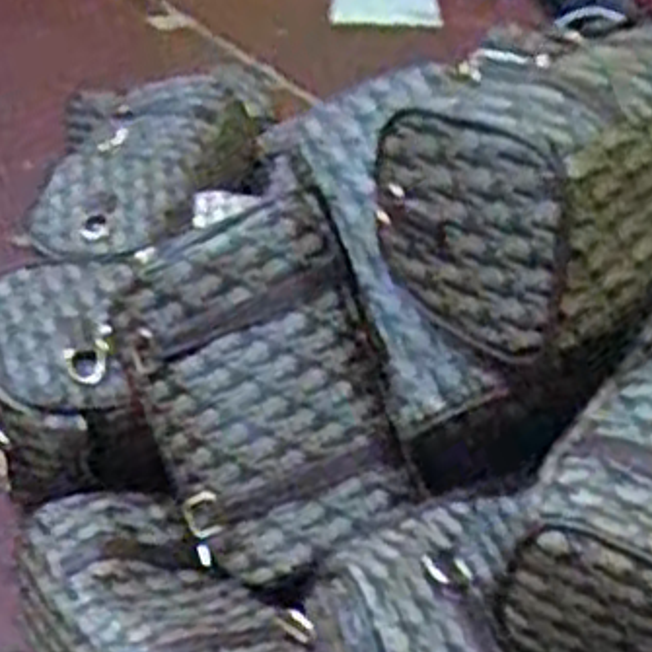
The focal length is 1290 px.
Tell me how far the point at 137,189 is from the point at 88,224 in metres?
0.047

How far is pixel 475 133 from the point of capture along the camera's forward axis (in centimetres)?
62.3

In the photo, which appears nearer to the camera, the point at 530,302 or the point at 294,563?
the point at 530,302

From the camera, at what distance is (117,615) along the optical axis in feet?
2.455

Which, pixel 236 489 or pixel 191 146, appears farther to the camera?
pixel 191 146

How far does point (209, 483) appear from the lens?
2.550 feet

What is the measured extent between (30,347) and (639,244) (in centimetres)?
40.4

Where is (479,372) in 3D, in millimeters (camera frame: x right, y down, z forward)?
(82, 25, 696)

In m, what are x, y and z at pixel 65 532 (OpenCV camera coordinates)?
(-0.168, 0.133, 0.825)

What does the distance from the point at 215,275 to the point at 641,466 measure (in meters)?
0.281

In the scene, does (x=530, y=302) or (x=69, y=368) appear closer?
(x=530, y=302)

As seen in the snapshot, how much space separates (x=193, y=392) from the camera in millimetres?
777

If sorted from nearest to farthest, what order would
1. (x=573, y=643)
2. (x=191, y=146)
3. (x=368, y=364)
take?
(x=573, y=643) → (x=368, y=364) → (x=191, y=146)

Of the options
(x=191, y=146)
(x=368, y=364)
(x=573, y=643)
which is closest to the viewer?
(x=573, y=643)

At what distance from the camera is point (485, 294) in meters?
0.646

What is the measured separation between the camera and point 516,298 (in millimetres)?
629

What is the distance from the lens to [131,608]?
0.780m

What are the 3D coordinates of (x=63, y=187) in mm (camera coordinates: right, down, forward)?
(-212, -111, 1045)

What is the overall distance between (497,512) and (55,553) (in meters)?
0.280

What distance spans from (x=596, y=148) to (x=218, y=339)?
0.267 metres

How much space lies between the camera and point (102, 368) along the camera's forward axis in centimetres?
81.0

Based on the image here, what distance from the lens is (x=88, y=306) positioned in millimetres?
828

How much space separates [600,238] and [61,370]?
370mm
